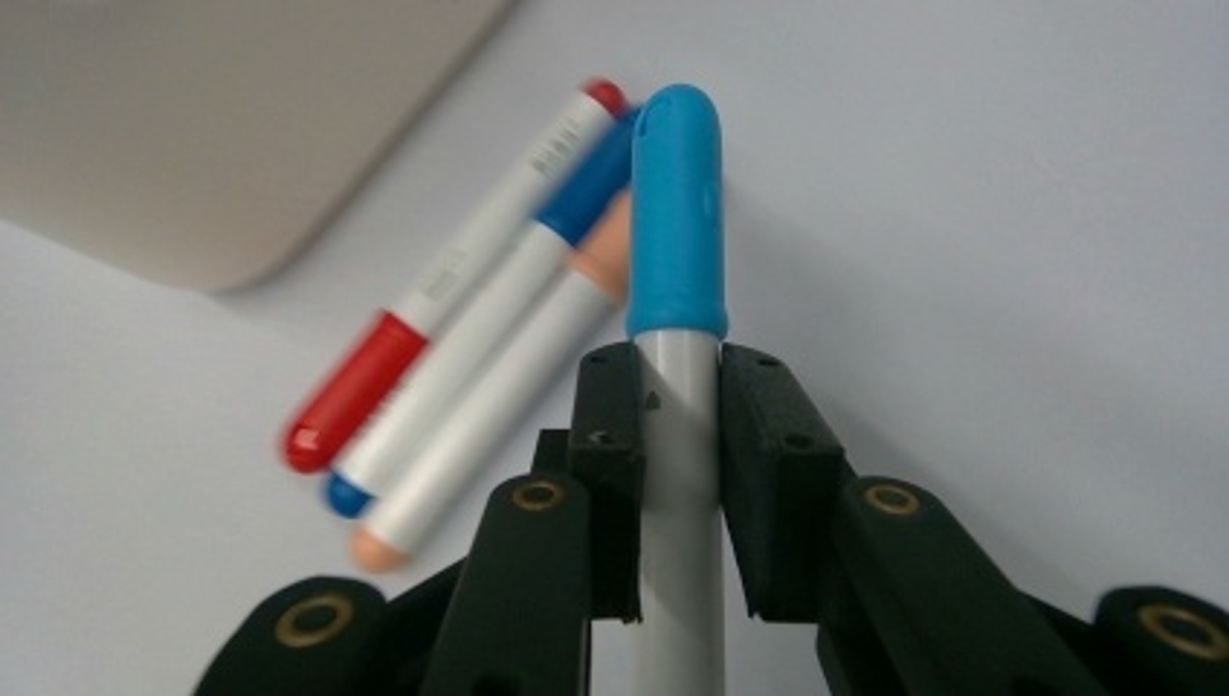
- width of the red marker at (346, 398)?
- 13 mm
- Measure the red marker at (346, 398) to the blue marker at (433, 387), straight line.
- 23 mm
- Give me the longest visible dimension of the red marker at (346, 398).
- 133 mm
